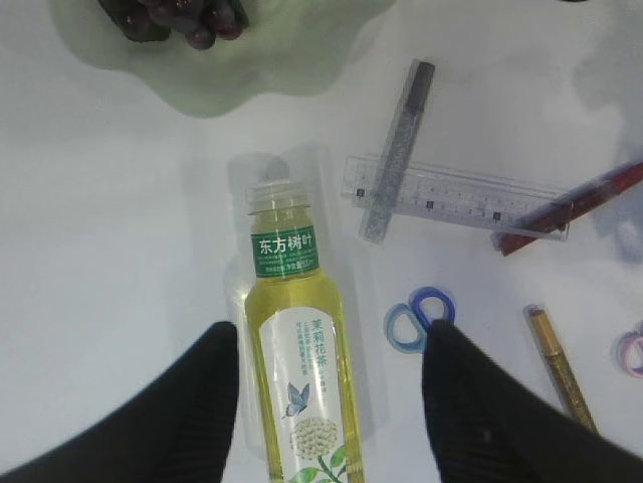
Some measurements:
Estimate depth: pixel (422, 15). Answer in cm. 35 cm.
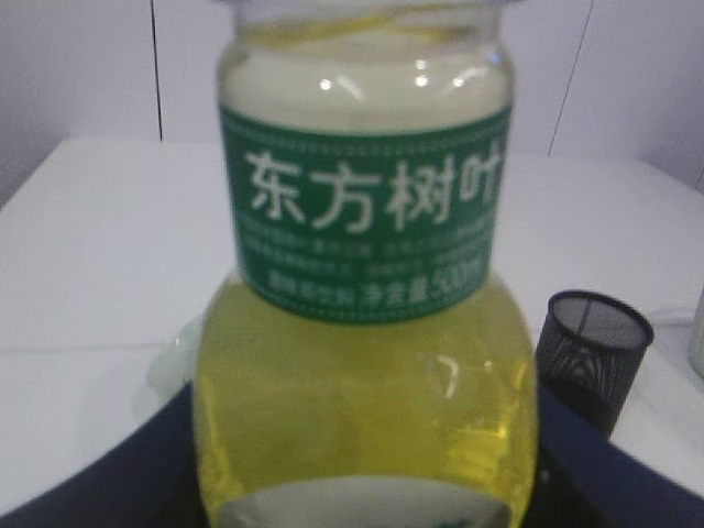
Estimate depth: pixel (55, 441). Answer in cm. 41 cm.
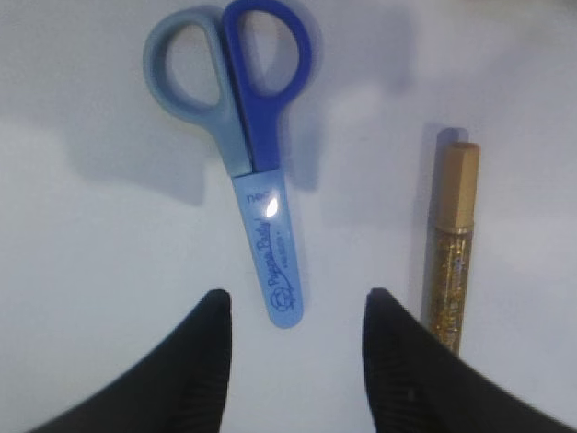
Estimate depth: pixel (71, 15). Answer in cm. 14 cm.
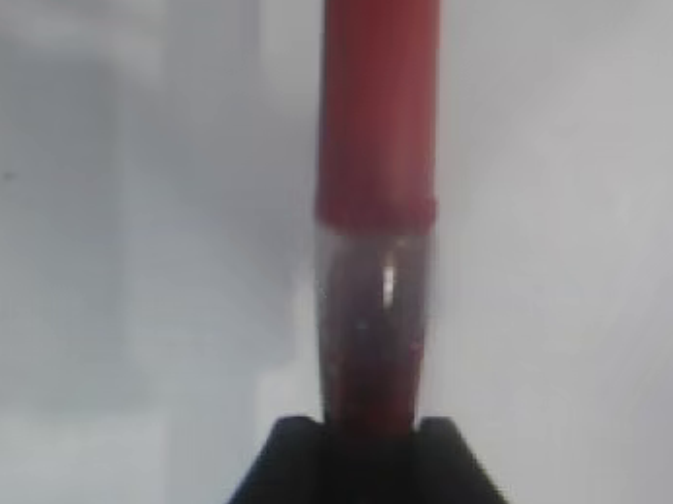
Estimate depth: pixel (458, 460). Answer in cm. 11 cm.
